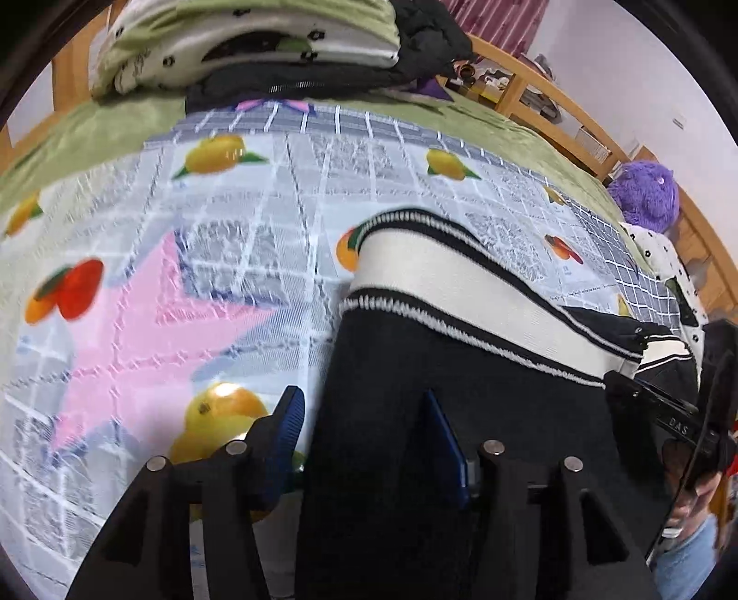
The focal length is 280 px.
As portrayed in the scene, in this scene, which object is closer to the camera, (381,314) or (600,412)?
(381,314)

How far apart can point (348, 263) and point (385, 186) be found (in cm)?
10.3

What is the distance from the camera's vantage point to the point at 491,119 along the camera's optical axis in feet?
2.033

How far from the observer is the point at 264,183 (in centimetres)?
19.8

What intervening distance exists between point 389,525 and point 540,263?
275 millimetres

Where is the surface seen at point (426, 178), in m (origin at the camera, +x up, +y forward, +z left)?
(0.145, 0.261, -0.064)

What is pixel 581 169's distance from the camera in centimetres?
88.0

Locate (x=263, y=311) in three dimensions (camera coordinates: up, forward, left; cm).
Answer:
(0.5, 14.6, 5.4)

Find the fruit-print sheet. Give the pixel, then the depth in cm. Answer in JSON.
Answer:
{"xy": [185, 277], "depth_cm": 14.2}

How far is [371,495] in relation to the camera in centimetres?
9.4

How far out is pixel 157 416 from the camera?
10.0cm

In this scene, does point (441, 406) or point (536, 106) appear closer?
point (441, 406)

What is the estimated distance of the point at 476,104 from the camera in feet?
2.214

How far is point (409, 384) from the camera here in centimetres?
11.6

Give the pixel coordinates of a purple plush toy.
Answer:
(646, 199)

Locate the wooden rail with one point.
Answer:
(554, 93)

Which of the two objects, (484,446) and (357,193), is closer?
(484,446)

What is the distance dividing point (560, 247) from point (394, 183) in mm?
233

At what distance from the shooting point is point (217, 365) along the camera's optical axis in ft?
0.405

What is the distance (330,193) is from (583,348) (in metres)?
0.236
